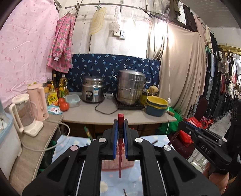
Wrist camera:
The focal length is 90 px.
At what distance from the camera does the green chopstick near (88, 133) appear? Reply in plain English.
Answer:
12.4 inches.
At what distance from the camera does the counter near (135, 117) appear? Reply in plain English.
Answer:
31.4 inches.
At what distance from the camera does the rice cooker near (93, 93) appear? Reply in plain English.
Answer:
34.8 inches.
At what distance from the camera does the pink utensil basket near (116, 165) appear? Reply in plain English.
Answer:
12.8 inches.
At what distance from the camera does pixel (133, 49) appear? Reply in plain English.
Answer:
46.3 inches.
